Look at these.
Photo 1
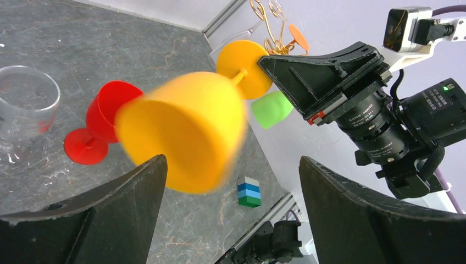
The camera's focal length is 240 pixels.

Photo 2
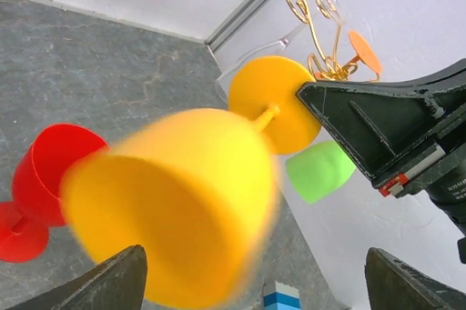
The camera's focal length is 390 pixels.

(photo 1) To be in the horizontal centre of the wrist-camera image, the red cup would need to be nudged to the right.
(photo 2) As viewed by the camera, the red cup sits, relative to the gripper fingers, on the left.
